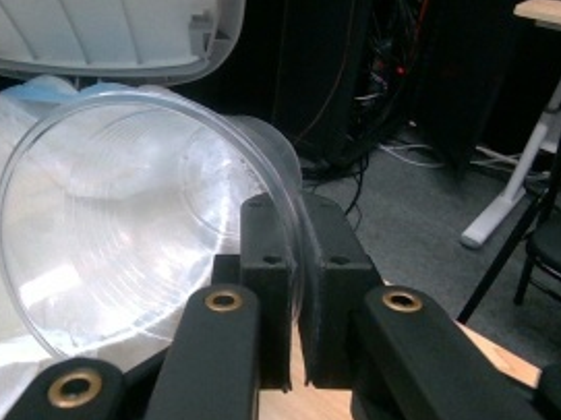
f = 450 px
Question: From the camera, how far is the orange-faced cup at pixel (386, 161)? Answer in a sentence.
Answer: This image doesn't seem to have an orange-faced cup in it.

Question: depth from camera for the cup at pixel (114, 243)
Answer in a sentence.
Answer: In camera coordinates, the cup at pixel (114, 243) has a depth of 16 cm.

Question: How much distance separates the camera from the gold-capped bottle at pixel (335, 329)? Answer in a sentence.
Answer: I'd need a view that shows the gold-capped bottle, and this one doesn't.

